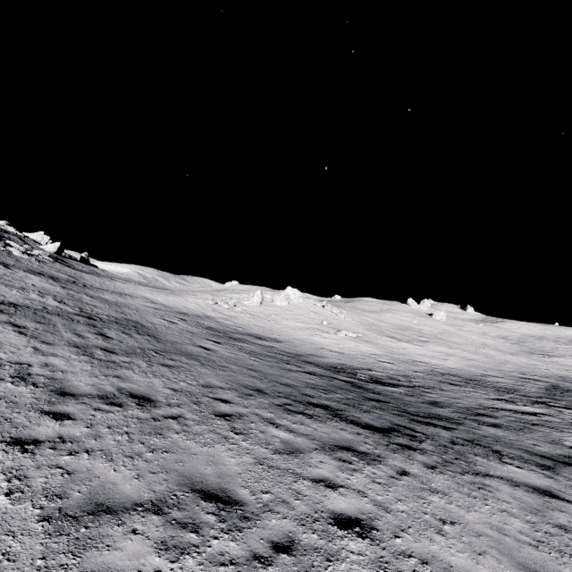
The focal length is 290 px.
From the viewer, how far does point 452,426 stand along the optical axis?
12.0m

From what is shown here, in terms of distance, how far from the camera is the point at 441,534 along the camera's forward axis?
5.22 metres

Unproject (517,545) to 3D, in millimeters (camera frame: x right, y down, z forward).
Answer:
(4346, 4865, 5359)

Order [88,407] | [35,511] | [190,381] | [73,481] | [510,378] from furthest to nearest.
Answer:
[510,378] → [190,381] → [88,407] → [73,481] → [35,511]

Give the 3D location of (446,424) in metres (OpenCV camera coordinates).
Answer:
(6.85, 5.89, 12.20)

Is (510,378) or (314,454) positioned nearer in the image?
(314,454)

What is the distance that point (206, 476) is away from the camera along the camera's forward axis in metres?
5.30

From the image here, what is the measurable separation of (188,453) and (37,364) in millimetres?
5834

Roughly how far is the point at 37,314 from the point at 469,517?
57.0ft

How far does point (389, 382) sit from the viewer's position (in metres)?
19.3

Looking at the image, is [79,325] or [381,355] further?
[381,355]

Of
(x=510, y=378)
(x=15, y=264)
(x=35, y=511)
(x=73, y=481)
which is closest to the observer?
(x=35, y=511)

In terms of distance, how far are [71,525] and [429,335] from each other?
55.9 meters

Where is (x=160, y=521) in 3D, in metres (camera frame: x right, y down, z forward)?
(-1.81, 3.40, 4.13)

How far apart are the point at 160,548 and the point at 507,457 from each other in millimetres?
11227

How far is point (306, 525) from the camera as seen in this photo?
4695 mm

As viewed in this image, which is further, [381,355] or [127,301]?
[381,355]

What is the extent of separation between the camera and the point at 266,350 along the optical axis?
2081 centimetres

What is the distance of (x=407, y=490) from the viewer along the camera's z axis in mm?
6359

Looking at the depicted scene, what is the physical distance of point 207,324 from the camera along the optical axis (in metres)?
26.1

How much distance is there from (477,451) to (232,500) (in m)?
9.00

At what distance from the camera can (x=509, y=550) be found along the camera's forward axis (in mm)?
5195

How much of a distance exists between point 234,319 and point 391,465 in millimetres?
27032
